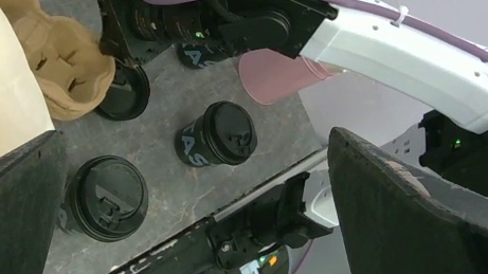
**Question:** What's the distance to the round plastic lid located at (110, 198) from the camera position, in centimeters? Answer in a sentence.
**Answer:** The round plastic lid located at (110, 198) sits 47.8 cm from the camera.

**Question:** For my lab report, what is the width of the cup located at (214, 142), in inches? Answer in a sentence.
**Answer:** The estimated width of the cup located at (214, 142) is 3.2 in.

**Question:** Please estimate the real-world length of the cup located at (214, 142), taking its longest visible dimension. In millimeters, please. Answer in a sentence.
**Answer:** Tip to tip, the cup located at (214, 142) measures about 115 mm.

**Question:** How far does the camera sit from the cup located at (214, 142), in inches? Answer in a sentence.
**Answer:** From the viewpoint of this photo, the cup located at (214, 142) is 23.8 in away.

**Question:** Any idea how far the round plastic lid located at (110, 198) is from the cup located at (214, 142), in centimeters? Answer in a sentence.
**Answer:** The round plastic lid located at (110, 198) and the cup located at (214, 142) sit about 17.5 cm from each other.

